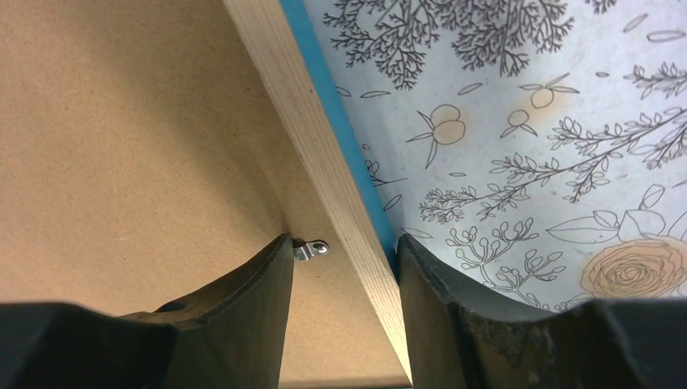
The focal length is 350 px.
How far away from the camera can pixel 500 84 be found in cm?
11.1

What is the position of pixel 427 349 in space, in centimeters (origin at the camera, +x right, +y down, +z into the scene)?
(2.1, 3.9, 9.0)

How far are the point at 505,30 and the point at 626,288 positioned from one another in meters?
0.127

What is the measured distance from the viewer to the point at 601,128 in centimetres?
11.4

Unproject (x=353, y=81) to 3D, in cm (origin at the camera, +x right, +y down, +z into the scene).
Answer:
(0.2, -3.9, 11.7)

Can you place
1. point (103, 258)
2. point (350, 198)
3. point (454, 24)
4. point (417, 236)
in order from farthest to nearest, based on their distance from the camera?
point (103, 258), point (417, 236), point (350, 198), point (454, 24)

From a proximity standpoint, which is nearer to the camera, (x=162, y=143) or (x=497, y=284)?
(x=162, y=143)

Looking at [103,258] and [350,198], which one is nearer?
[350,198]

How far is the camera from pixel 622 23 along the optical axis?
0.097 metres

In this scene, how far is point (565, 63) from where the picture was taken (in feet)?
0.343

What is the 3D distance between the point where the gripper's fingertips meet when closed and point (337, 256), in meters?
0.009

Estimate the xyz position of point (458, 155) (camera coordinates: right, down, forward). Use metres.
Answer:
(0.041, -0.016, 0.127)

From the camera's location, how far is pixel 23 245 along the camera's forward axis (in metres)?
0.176

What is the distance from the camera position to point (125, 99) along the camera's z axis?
0.123 m

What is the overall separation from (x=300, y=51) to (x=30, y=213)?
0.507 feet

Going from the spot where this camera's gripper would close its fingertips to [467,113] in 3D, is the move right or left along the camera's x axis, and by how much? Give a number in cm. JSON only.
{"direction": "right", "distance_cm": 4.2}

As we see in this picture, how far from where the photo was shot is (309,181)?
13.4cm

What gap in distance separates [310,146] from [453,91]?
5.1cm

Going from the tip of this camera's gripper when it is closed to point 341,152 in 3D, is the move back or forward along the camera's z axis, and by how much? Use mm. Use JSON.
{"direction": "back", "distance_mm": 29}

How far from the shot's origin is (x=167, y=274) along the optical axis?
0.175 meters

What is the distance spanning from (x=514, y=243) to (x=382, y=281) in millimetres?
58

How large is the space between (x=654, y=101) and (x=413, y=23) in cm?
7.9

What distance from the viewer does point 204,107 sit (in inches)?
4.80

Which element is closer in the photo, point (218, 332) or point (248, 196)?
point (218, 332)

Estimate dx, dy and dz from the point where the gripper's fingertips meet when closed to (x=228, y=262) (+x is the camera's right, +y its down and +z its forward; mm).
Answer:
(-55, 12, 15)

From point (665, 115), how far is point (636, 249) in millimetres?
58

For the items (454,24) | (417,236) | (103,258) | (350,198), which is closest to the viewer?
(454,24)
